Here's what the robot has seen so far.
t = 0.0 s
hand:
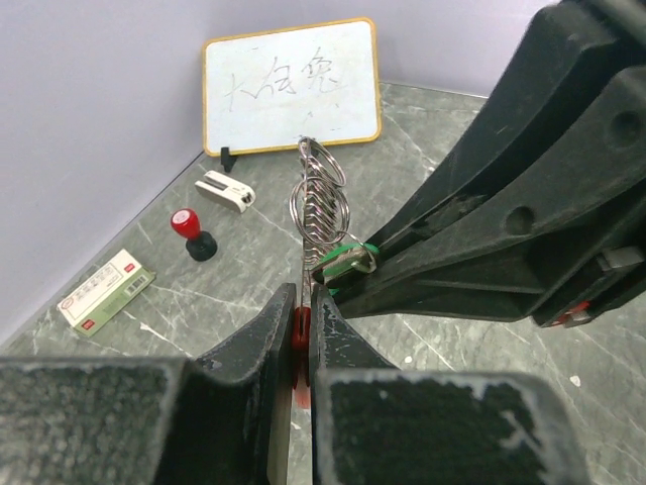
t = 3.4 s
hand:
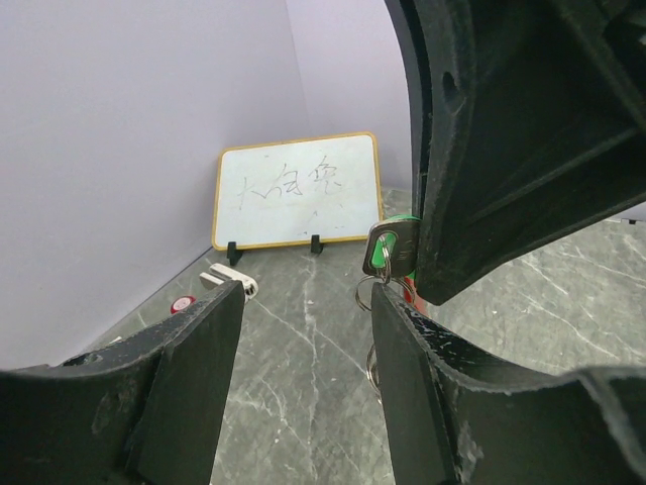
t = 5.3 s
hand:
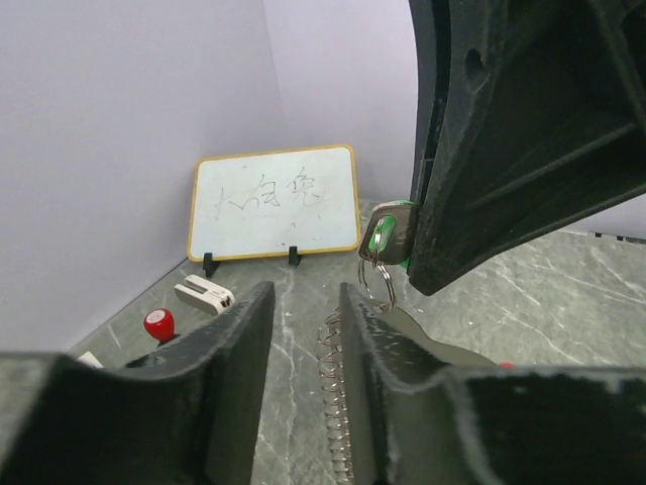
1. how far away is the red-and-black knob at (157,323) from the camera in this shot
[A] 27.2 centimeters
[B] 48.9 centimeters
[B]
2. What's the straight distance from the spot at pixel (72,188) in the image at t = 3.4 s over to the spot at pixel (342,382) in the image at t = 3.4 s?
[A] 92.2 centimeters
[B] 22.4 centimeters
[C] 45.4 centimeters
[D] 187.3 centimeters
[C]
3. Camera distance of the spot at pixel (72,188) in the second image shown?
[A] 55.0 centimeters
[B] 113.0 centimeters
[A]
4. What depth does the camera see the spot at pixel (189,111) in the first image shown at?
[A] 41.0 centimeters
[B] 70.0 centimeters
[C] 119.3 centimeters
[B]
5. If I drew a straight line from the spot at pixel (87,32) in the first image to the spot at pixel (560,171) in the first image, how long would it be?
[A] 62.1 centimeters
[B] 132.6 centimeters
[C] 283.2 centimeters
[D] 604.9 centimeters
[A]
